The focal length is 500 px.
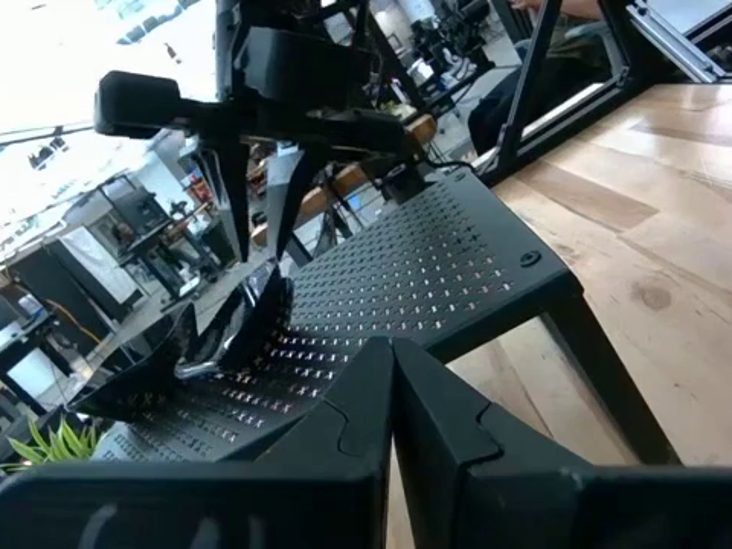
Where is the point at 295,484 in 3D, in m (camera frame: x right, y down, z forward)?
(-0.005, 0.015, 0.034)

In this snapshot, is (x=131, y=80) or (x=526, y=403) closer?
(x=131, y=80)

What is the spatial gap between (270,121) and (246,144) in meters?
0.021

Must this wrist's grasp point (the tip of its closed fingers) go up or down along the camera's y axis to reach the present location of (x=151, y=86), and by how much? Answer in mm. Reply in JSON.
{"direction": "up", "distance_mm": 121}

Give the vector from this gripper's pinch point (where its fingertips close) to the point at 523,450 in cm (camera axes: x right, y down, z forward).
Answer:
(1.2, 0.2, -4.8)

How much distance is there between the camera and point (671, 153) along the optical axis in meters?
0.516

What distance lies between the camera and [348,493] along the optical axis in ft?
0.114

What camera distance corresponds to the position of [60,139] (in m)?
4.132

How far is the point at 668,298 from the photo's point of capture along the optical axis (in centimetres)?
34.9

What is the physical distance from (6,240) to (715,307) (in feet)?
16.013

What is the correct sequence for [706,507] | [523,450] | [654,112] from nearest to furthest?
[706,507]
[523,450]
[654,112]

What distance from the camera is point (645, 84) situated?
71.3 cm

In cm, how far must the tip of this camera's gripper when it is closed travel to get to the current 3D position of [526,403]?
26.7

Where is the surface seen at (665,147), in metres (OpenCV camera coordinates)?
(0.323, -0.137, 0.538)

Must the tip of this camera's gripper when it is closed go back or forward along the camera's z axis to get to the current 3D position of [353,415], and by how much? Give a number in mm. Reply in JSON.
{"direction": "back", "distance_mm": 41}

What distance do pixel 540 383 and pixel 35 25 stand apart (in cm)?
476.4

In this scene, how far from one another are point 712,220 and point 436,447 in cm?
41.9

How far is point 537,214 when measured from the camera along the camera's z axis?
1.912ft

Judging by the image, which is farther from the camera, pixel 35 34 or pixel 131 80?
pixel 35 34

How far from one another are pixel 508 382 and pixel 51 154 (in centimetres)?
480.6

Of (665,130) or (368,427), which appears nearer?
(368,427)

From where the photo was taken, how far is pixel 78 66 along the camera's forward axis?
398.8 centimetres

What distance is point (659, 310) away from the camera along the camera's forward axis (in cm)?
34.5

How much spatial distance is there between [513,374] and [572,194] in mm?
289

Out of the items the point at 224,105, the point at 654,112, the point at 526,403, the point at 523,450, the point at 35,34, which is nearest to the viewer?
the point at 523,450

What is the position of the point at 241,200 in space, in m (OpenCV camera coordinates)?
(-0.077, -0.045, 0.303)

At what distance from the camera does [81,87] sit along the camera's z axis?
4050mm
